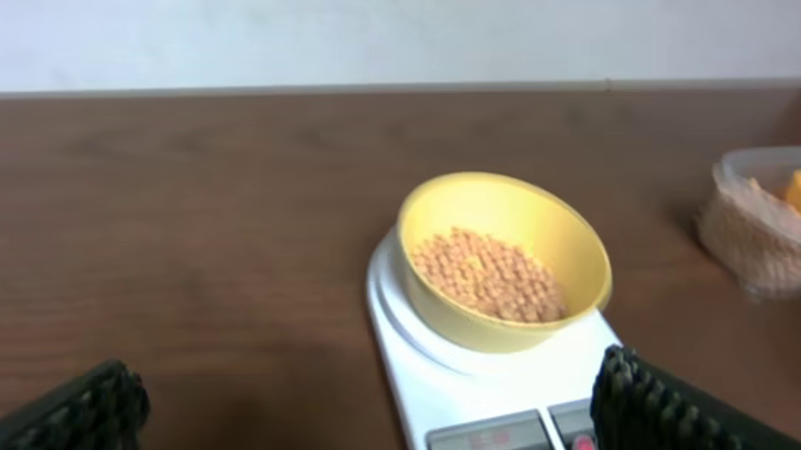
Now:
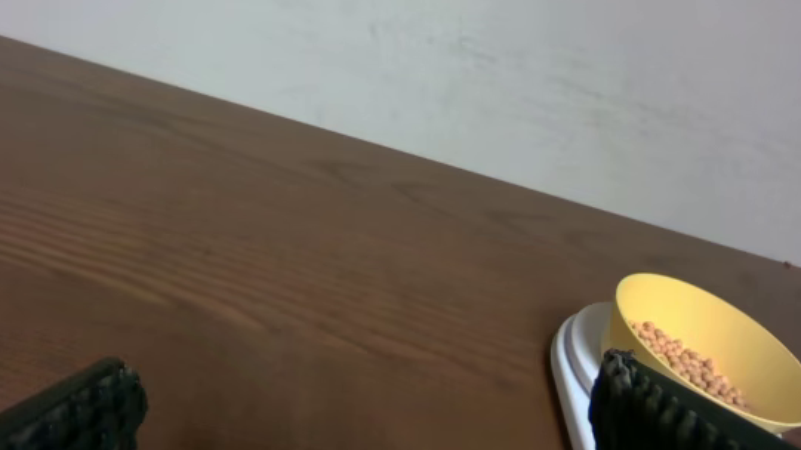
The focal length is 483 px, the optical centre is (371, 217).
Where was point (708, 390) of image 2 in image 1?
[517, 287]
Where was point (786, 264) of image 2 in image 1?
[608, 87]
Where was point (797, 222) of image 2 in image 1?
[602, 45]
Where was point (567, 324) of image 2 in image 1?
[376, 255]
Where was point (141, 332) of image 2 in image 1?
out of view
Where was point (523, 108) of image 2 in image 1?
[297, 1]
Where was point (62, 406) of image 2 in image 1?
on the gripper
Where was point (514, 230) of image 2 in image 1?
[323, 148]
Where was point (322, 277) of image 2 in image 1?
[79, 304]
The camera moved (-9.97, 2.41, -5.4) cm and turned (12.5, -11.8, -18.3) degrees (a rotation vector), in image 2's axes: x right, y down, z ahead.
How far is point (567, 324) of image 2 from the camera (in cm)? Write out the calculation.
Same point in image 1: (376, 255)
Lens distortion: small
With the camera's turn undone = (376, 255) rotated by (-12.5, 11.8, 18.3) degrees = (447, 381)
Parallax in x = 447 - 567 = -120 px
Pixels from centre = 447 - 371 = 76 px
Depth = (focal length · move right - pixels from centre · move ahead) / parallax = (483 · (-9.97) - 76 · (-5.4)) / (-120) = (-4815.51 - (-410.4)) / (-120) = -4405.11 / (-120) = 36.7 cm
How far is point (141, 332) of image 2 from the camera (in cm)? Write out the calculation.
Same point in image 1: out of view, so can't triangulate
Depth ≈ 28.3 cm
